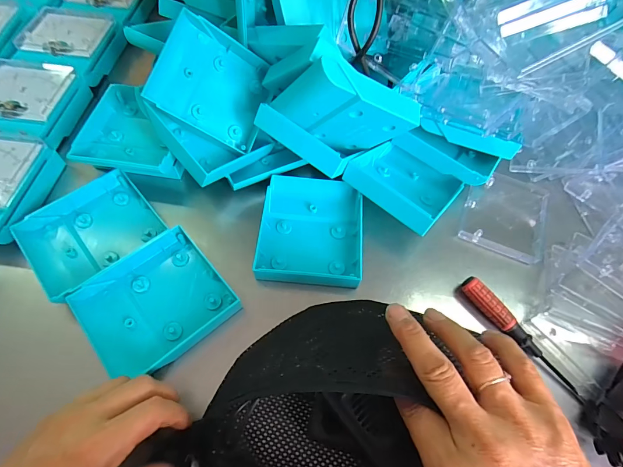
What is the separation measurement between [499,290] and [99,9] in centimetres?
62.3

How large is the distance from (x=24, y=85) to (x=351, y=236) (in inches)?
16.54

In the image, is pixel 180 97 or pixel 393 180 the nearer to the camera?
pixel 180 97

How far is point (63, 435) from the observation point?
7.99 inches

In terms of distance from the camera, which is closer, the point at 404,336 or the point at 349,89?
the point at 404,336

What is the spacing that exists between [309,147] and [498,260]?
0.232 m

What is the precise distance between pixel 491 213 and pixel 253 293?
1.174 feet

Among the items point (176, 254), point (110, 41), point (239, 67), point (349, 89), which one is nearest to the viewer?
point (349, 89)

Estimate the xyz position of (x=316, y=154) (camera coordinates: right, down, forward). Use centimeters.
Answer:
(0.5, -7.8, 33.9)

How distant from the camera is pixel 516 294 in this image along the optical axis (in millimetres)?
347

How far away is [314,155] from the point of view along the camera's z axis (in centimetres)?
34.1

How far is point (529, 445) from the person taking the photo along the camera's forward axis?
16.9cm

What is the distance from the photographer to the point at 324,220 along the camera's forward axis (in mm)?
373

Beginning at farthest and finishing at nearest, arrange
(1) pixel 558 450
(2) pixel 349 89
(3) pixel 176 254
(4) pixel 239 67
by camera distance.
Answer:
(4) pixel 239 67, (3) pixel 176 254, (2) pixel 349 89, (1) pixel 558 450

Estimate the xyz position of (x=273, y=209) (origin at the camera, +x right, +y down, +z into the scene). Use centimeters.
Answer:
(-4.1, -2.6, 36.9)

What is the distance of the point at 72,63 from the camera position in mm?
433

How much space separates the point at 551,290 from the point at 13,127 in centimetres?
58.1

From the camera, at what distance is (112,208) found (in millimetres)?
369

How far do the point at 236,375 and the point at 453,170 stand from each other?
30.9 cm

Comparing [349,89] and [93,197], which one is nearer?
[349,89]

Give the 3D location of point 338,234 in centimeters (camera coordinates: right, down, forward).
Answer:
(2.8, 0.2, 36.4)

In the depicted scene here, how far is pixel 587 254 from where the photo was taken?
0.339m

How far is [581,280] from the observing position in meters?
0.343
